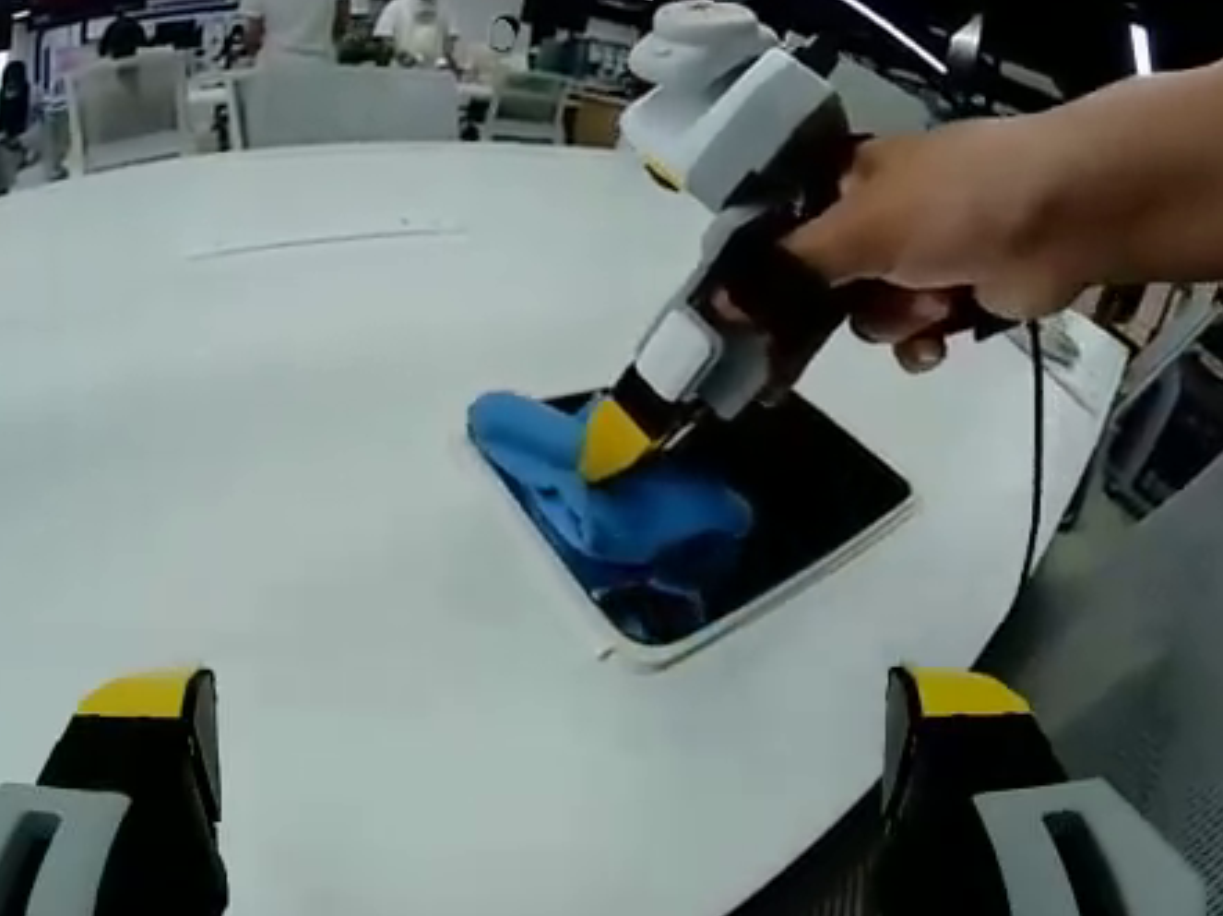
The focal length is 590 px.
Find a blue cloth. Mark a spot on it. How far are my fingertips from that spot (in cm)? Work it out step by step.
Where the fingertips would meet: at (535, 685), depth ≈ 12.4 cm
Blue cloth: at (651, 535), depth ≈ 23.6 cm
Ahead = object depth - fingertip depth = 23.6 - 12.4 = 11.2 cm
Right of the fingertips ≈ 4.5 cm
Down from the fingertips ≈ -1.9 cm
Distance = √(ahead² + right² + down²) = √(11.2² + 4.5² + (-1.9)²) = 12.2 cm
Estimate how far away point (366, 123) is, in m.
1.040
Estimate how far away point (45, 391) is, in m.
0.288
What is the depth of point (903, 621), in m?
0.242
